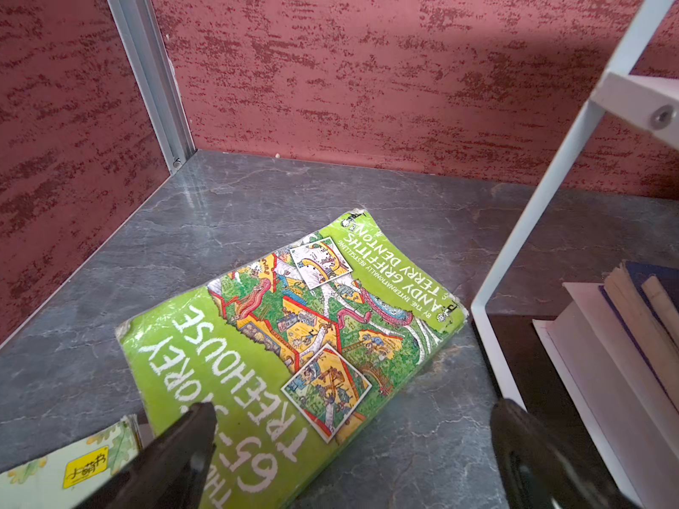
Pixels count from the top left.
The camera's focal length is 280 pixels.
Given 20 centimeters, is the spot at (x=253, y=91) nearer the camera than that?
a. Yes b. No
b. No
